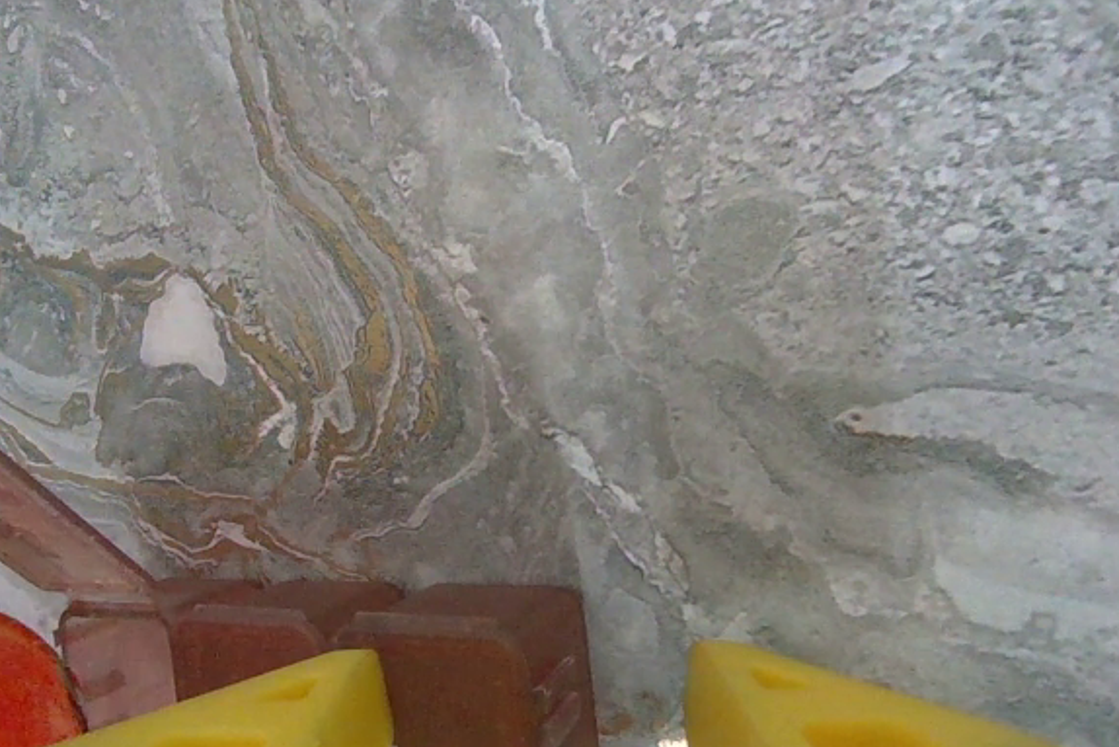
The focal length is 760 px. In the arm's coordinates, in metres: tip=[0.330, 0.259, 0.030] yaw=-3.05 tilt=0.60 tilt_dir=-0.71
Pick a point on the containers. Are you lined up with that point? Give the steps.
Containers: at (468, 675)
Where the gripper would land, going straight down: (535, 683)
Gap right in the image ≈ -0.006 m
Gap up in the image ≈ 0.003 m
Image right, in the arm's axes = (cos(yaw), sin(yaw)) = (cos(-3.05), sin(-3.05)) = (-0.996, -0.091)
Image up, in the arm's axes = (-sin(yaw), cos(yaw)) = (0.091, -0.996)
Move = gap right × image right + gap up × image up = -0.006 × (-0.996, -0.091) + 0.003 × (0.091, -0.996) = (0.006, -0.002) m
Goal = tip + move = (0.330, 0.259) + (0.006, -0.002) = (0.336, 0.257) m
Length of the move = √(0.006² + (-0.002)²) = 0.006 m
Lined up (within 0.02 m)? 0.006 < 0.02, so yes
